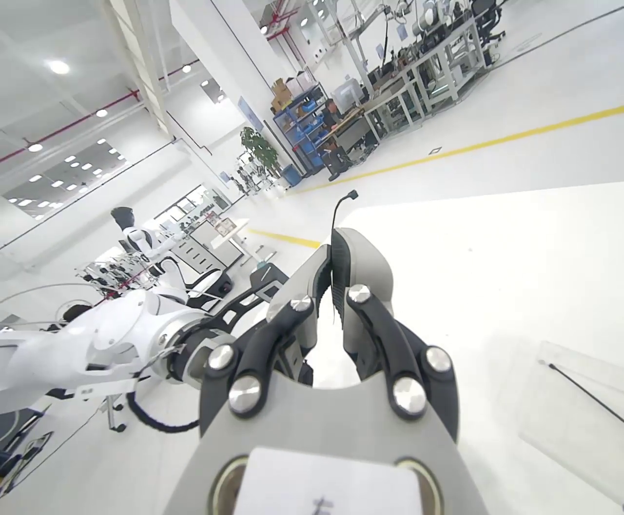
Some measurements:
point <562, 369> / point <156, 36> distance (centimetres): 756
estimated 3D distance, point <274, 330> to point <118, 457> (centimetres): 286
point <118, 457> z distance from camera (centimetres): 169
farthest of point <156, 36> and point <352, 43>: point <156, 36>
